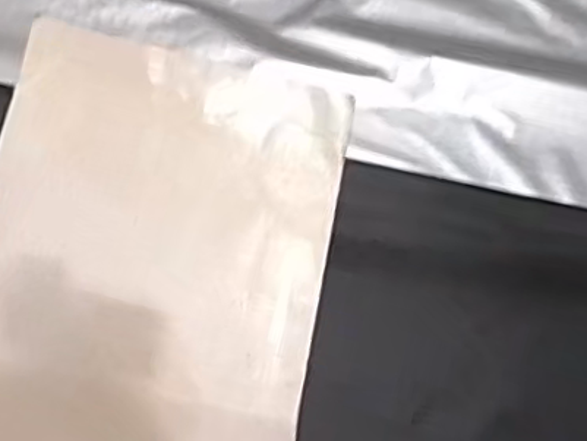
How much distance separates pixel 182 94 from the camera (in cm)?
73.5

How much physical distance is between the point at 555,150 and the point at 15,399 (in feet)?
1.75

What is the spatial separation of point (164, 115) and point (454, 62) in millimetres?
293

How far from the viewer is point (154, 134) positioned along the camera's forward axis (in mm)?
723

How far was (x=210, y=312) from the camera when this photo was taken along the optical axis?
0.68m

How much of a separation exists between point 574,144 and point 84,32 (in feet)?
1.50

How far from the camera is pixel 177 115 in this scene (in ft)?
2.39

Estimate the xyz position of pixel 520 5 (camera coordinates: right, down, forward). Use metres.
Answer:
(0.216, -0.210, 0.879)

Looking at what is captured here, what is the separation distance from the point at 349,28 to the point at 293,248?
25.8 centimetres

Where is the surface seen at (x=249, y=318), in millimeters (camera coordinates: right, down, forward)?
(-38, 81, 678)

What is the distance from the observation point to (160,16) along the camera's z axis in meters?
0.80

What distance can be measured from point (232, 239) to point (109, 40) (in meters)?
0.21

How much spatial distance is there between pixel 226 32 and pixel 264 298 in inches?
10.84

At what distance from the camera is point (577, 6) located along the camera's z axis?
884 millimetres

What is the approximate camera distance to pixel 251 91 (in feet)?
2.47

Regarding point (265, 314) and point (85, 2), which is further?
point (85, 2)

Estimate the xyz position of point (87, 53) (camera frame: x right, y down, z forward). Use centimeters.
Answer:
(-18.4, -14.8, 71.8)

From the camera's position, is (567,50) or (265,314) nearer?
(265,314)

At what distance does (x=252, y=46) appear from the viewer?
80.2 cm

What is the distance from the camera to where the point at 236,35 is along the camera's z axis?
0.81 meters
